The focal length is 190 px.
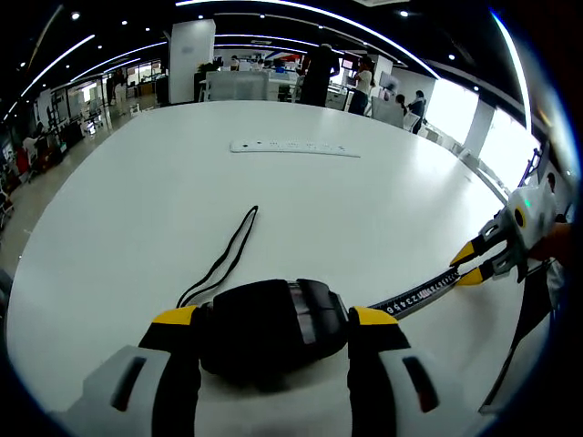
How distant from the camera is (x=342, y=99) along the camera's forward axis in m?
2.749

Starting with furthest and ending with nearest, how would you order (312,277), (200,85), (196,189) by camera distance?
(200,85) → (196,189) → (312,277)

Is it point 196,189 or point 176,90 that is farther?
point 176,90

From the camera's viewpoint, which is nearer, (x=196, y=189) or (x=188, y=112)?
(x=196, y=189)

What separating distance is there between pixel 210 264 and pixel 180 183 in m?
0.152

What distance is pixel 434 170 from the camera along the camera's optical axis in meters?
0.524

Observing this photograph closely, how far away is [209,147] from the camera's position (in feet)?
1.141

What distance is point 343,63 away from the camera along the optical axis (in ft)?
8.214

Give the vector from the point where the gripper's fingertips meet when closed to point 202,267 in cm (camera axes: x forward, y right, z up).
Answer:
(5.3, -7.9, 1.7)

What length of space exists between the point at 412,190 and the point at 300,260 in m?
0.331

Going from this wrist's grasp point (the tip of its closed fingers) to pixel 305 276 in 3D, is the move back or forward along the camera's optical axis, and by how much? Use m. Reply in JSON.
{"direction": "forward", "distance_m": 0.063}

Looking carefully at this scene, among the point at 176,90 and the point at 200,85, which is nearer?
the point at 200,85

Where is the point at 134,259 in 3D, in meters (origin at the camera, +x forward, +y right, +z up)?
(0.156, -0.156, -0.039)

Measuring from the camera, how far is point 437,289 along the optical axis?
16.8 centimetres

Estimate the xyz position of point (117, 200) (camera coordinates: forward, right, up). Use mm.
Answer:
(210, -248, 34)

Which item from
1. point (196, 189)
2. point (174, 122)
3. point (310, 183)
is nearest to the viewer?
point (196, 189)

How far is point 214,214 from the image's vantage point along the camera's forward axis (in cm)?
21.9

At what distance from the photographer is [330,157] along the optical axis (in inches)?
15.06

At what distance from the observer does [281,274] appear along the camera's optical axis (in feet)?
0.580

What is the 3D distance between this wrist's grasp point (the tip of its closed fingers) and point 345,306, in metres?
0.073

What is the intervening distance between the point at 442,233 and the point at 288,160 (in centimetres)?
32.2

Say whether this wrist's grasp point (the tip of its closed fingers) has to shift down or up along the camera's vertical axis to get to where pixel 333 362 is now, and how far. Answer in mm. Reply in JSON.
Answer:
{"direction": "down", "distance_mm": 54}

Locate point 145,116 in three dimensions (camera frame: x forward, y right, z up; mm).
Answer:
(560, -573, 448)

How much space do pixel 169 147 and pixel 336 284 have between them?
0.403 meters

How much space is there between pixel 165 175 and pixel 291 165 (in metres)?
0.217

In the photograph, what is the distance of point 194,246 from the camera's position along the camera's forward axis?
0.184 meters

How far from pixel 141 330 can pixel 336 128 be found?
26.89 inches
